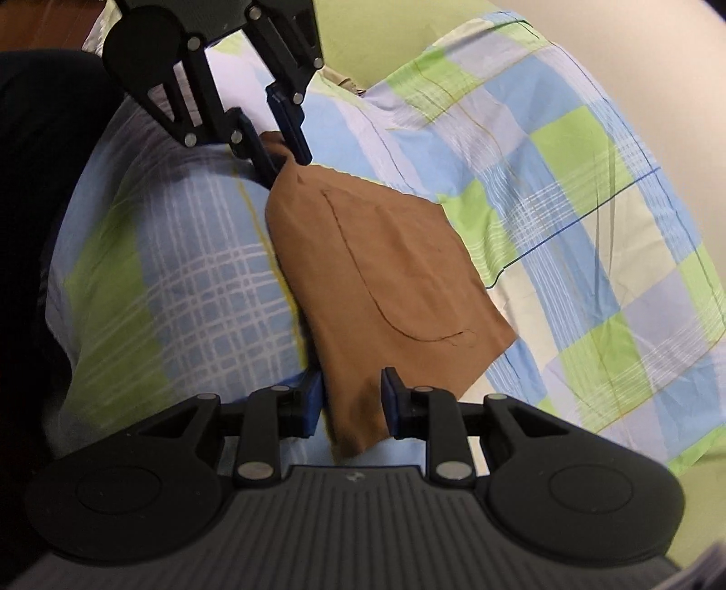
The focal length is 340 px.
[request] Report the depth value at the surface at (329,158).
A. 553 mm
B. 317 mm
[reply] B. 317 mm
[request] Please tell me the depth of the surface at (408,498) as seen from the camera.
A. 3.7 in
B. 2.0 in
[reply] B. 2.0 in
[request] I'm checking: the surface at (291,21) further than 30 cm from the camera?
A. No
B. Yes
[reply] A. No
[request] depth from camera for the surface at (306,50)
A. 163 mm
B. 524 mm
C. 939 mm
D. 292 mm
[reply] A. 163 mm
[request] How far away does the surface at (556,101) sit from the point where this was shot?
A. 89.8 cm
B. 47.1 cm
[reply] B. 47.1 cm
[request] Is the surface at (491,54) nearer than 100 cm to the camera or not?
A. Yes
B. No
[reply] A. Yes
